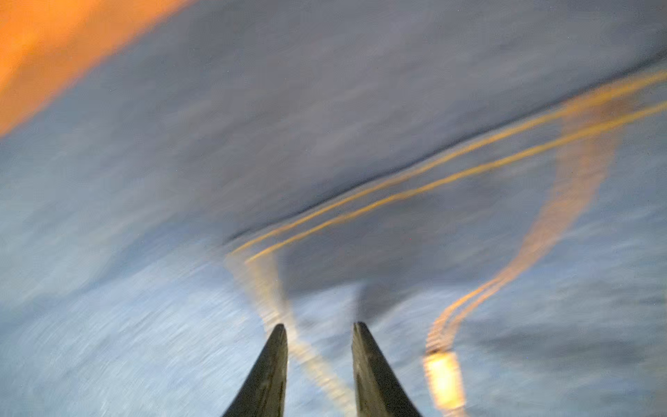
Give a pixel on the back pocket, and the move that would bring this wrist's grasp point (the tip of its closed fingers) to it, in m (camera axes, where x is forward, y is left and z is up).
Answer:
(451, 235), offset (-0.009, -0.048, 0.040)

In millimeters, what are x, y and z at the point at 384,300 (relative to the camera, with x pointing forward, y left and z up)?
(101, -26, -39)

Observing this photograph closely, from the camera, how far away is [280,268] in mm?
102

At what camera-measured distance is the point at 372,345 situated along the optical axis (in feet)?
0.259

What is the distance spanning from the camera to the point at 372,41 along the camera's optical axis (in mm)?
66

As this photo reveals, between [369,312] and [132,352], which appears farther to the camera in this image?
[132,352]

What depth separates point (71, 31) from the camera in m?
0.074

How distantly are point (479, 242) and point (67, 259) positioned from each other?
182mm

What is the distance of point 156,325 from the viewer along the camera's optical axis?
0.124 m

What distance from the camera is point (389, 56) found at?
0.067m

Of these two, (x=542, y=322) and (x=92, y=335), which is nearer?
(x=542, y=322)

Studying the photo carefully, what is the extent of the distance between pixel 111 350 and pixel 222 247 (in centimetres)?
10.8

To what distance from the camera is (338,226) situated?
91 millimetres

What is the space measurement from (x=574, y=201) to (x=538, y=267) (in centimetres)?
2.4

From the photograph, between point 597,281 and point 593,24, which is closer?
point 593,24

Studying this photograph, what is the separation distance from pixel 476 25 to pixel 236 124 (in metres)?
0.075

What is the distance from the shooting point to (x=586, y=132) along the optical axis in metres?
0.068

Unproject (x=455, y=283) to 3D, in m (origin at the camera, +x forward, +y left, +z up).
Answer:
(0.092, -0.052, -0.029)
